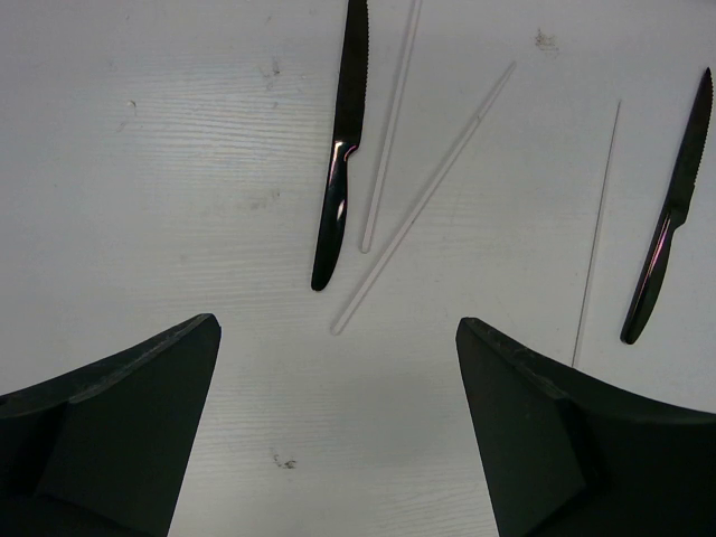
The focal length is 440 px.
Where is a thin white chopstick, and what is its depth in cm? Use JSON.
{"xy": [476, 120], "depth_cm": 30.9}
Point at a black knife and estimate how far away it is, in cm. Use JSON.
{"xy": [675, 212], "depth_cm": 33.1}
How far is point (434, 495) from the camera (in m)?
0.328
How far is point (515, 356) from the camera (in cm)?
10.4
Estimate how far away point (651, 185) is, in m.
0.330
